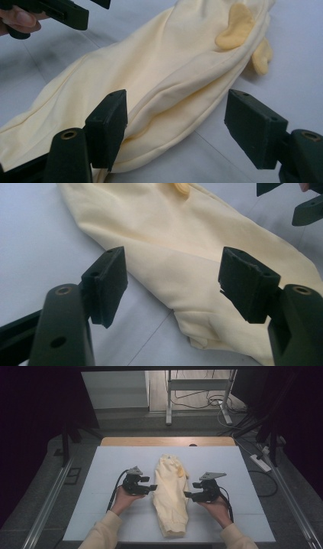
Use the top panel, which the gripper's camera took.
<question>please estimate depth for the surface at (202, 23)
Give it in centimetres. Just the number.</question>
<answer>19.2</answer>
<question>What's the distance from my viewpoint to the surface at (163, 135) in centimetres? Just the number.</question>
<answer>15.1</answer>
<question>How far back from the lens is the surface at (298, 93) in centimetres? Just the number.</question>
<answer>15.9</answer>
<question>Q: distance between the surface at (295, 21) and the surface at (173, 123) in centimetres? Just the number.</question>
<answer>21.0</answer>
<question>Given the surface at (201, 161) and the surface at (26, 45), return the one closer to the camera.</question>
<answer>surface at (201, 161)</answer>
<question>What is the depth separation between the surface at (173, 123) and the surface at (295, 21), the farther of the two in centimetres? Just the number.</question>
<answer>5.8</answer>
